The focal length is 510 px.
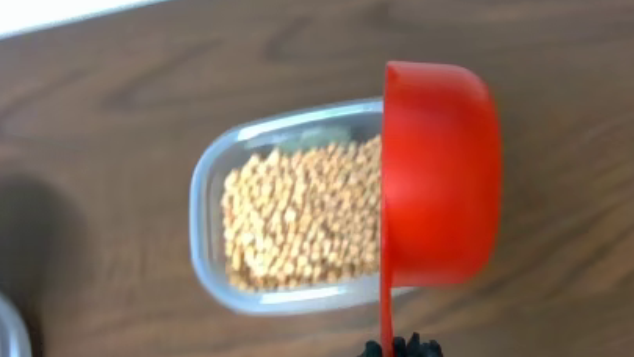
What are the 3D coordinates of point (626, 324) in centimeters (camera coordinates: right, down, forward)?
(19.4, 9.1, 28.9)

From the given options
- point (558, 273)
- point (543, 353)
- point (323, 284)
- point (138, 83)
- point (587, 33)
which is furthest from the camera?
point (138, 83)

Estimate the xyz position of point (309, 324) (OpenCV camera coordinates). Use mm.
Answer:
(-4, 96, 330)

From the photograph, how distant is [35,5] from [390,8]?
12.39 inches

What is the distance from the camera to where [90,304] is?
1.207 feet

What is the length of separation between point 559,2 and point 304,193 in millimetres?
287

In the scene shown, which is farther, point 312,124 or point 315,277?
point 312,124

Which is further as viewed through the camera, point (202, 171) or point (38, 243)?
point (38, 243)

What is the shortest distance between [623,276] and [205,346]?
277 millimetres

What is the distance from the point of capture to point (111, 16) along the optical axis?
0.502 meters

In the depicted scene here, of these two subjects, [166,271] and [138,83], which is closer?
[166,271]

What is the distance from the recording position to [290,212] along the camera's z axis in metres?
0.311

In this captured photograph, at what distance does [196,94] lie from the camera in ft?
1.443

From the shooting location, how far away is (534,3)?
42.4 cm

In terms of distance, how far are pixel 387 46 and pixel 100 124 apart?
244mm

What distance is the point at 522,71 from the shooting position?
1.290 ft

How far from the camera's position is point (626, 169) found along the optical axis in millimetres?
338

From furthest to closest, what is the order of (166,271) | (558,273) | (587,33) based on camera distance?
(587,33) → (166,271) → (558,273)

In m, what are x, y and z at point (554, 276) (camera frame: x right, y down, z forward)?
(0.156, 0.064, 0.313)

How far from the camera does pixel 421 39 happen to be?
42.5cm

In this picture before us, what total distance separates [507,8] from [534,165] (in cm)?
15.5

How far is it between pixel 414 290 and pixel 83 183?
267mm

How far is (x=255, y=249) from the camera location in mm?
302
